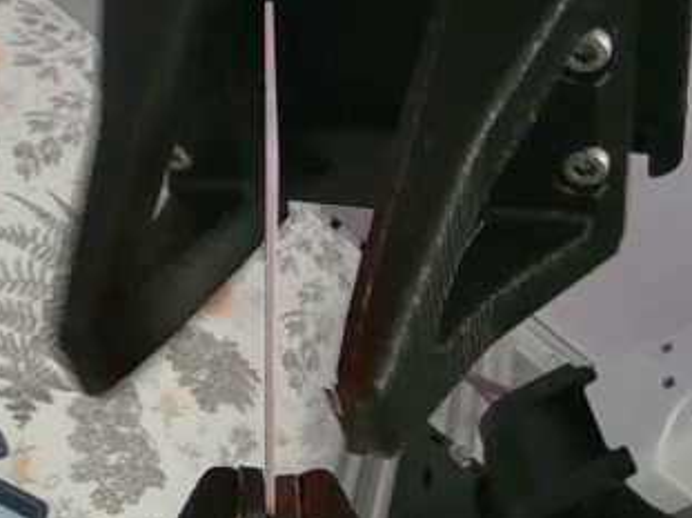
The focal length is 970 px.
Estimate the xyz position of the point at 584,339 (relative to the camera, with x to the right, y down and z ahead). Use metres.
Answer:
(0.194, 0.064, 0.829)

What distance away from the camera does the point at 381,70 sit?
17.3 centimetres

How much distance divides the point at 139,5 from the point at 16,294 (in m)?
0.372

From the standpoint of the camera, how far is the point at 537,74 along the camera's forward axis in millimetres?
124

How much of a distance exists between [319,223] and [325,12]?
0.546 metres

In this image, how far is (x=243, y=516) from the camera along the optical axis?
3.25 inches

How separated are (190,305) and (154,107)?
0.105ft

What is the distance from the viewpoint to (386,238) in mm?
115

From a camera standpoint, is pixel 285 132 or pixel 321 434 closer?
pixel 285 132

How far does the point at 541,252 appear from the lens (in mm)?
150

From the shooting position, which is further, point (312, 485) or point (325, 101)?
point (325, 101)

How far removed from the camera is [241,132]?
0.172 m

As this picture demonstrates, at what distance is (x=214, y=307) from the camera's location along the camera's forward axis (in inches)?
22.83

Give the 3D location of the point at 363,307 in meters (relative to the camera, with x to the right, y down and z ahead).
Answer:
(0.002, 0.005, 0.112)

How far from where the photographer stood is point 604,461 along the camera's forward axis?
448 mm

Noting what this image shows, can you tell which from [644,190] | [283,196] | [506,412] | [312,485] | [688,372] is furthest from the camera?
[644,190]

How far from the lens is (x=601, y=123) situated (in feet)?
0.501

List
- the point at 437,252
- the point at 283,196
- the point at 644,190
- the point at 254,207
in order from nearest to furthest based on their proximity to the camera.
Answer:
the point at 437,252
the point at 254,207
the point at 283,196
the point at 644,190

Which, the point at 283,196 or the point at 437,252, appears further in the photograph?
the point at 283,196

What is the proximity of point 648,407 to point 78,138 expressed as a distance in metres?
0.361

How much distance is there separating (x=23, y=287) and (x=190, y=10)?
1.247 feet

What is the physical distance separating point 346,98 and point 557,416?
32.5 cm

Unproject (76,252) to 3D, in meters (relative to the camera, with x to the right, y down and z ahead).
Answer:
(-0.036, -0.001, 0.126)
